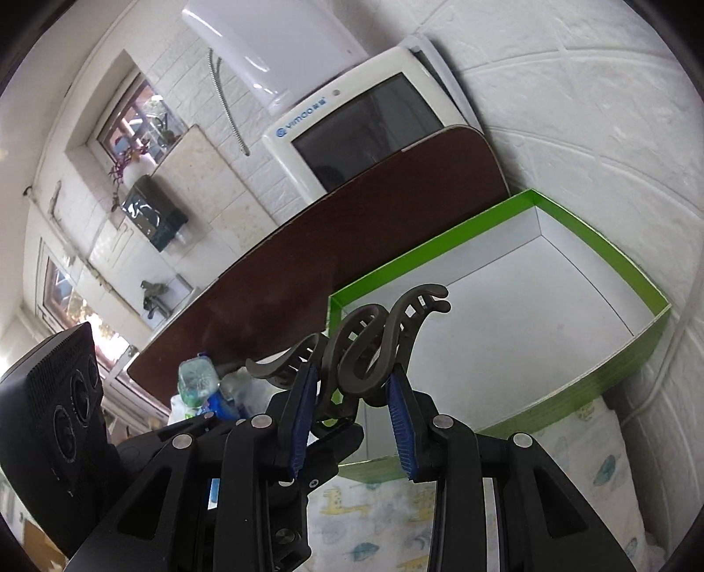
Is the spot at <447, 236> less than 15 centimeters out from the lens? no
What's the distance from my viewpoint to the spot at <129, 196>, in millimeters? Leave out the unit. 614
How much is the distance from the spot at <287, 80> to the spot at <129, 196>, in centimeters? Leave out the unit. 73.9
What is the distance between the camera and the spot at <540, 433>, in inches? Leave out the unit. 5.8
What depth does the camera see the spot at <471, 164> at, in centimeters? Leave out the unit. 23.1
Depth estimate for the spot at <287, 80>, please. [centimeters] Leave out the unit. 24.8
